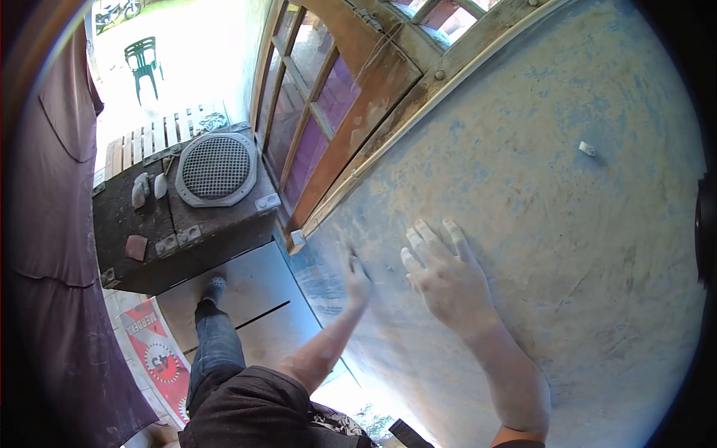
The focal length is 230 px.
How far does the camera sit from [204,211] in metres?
0.663

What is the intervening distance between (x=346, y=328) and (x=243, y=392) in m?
0.302

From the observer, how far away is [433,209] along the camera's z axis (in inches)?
12.49

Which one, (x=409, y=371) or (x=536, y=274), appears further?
(x=409, y=371)

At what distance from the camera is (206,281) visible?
105.2 cm

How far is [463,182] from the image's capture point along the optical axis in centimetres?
25.9

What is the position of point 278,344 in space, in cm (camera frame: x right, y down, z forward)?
(-46.4, 61.6, 108.2)

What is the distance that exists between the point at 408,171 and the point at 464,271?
16.3 centimetres

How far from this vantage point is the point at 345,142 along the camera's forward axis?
0.417 m

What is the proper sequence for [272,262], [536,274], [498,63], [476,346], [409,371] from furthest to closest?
1. [272,262]
2. [409,371]
3. [476,346]
4. [536,274]
5. [498,63]

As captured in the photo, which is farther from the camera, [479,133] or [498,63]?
[479,133]

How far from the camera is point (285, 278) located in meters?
1.264

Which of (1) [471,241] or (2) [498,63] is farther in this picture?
(1) [471,241]

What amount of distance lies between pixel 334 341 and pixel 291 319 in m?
0.876

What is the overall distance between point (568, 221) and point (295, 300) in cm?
130.5

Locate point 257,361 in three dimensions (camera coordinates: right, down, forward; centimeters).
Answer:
(-54.1, 66.8, 95.1)

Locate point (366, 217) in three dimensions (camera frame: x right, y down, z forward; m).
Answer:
(0.007, -0.027, 0.465)

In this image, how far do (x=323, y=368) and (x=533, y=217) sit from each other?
0.431 m

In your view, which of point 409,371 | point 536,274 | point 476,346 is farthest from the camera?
point 409,371

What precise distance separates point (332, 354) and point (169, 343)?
1.164 m

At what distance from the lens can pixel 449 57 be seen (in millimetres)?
197

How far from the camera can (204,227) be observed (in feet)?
2.149

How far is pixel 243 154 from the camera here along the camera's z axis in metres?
0.758
